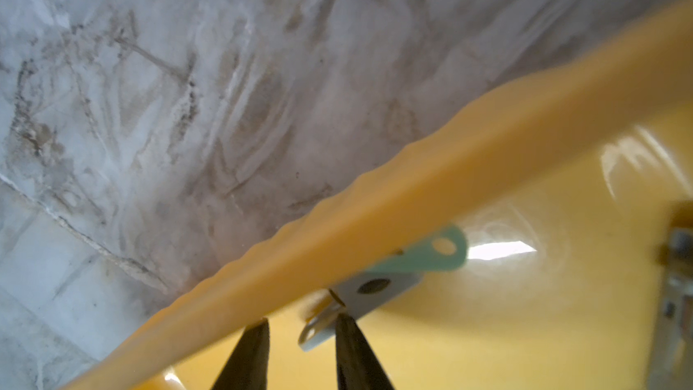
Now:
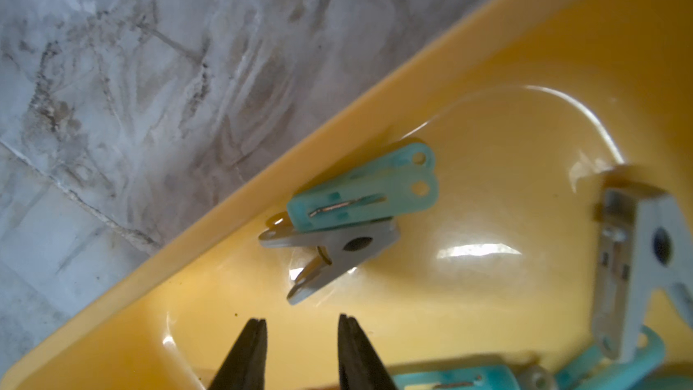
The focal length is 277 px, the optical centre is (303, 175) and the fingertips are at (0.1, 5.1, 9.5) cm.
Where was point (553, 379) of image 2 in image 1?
out of view
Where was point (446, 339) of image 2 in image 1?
[471, 384]
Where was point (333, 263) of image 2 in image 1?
[346, 305]
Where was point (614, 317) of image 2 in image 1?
[682, 382]
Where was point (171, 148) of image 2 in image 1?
[160, 175]
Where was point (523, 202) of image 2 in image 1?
[565, 240]
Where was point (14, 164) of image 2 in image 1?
[1, 189]
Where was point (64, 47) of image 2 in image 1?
[40, 65]
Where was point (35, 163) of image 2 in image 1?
[21, 188]
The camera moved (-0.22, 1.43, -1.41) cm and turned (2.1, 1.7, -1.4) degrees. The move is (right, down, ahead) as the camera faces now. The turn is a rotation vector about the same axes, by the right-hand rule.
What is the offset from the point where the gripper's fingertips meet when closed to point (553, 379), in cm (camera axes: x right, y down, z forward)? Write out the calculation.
In image 1: out of view, so can't triangulate
Depth by eye ≈ 10.4 cm
Right of the camera ≈ 9.4 cm
Down from the camera ≈ 7.2 cm
Offset = (right, down, depth) − fingertips = (9.4, 7.2, 10.4) − (0.1, 5.1, 9.5) = (9.3, 2.1, 0.9) cm
Between the fingers? no
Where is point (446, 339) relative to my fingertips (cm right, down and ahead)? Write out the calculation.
In image 1: (471, 384)
Lens distortion: small
Without the rotation = (471, 384) rotated by (-2.1, -1.7, 1.4) degrees = (459, 401)
Shift in y = 401 − 339 = 62 px
Pixels from centre = 401 − 175 = 226 px
Depth = (focal length × move down − pixels from centre × move ahead) ÷ shift = (277 × 1.43 − 226 × (-1.41)) ÷ 62 = (396.11 − (-318.66)) ÷ 62 = 714.77 ÷ 62 = 11.5 cm
Right of the camera ≈ 6.0 cm
Down from the camera ≈ 6.4 cm
Offset = (right, down, depth) − fingertips = (6.0, 6.4, 11.5) − (0.1, 5.1, 9.5) = (5.9, 1.3, 2.0) cm
Between the fingers? no
